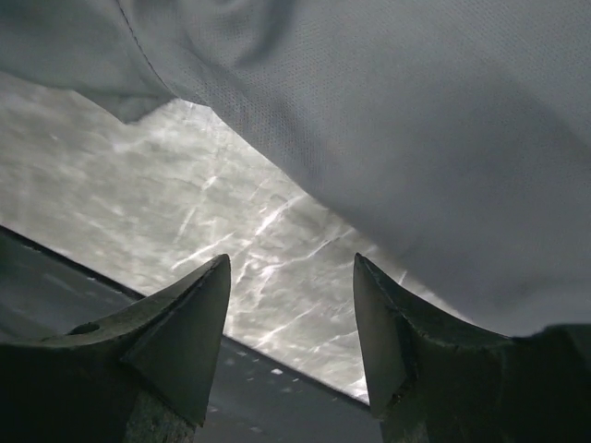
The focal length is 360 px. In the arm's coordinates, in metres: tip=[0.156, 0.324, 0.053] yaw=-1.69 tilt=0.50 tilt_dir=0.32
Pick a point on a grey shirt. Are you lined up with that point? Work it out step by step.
Grey shirt: at (416, 139)
Going straight down, the gripper lands at: (312, 222)
Offset right in the image ≈ 0.046 m
Offset up in the image ≈ 0.045 m
Image right, in the arm's axes = (cos(yaw), sin(yaw)) = (cos(-1.69), sin(-1.69)) = (-0.119, -0.993)
Image up, in the arm's axes = (-sin(yaw), cos(yaw)) = (0.993, -0.119)
Move = offset right × image right + offset up × image up = 0.046 × (-0.119, -0.993) + 0.045 × (0.993, -0.119) = (0.039, -0.051) m
Goal = tip + move = (0.156, 0.324) + (0.039, -0.051) = (0.195, 0.273) m
Length of the move = √(0.039² + (-0.051)²) = 0.064 m
Lined up (within 0.02 m)? 0.064 ≥ 0.02, so no
